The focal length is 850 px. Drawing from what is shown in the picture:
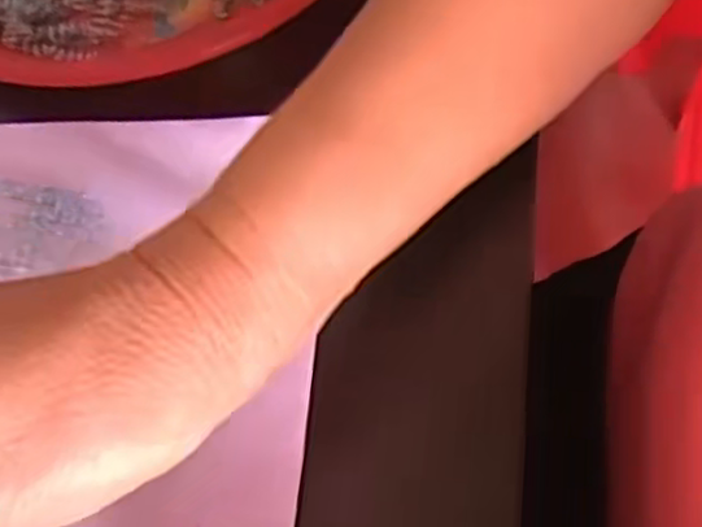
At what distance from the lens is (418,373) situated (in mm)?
490

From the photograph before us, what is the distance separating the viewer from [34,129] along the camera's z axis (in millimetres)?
374

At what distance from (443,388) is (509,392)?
0.038m

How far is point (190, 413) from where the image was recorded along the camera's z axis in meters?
0.210

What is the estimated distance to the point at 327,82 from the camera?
24.5 centimetres

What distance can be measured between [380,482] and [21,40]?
0.875 feet

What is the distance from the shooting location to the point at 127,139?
0.363 metres

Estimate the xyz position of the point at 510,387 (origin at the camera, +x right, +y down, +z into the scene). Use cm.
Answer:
(9.3, 7.0, 49.1)

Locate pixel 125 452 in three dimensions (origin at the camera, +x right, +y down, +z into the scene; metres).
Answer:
(-0.045, 0.039, 0.204)

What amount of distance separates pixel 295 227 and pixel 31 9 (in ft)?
0.760

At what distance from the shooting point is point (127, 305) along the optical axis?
205mm

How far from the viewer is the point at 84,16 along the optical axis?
15.46 inches

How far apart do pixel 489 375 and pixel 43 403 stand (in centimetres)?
33.3

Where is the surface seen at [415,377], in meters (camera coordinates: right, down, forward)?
(0.039, 0.061, 0.489)

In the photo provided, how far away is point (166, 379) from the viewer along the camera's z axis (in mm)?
205

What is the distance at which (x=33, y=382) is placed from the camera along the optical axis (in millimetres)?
193

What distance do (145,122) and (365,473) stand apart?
0.692 feet

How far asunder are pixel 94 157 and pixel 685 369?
248mm
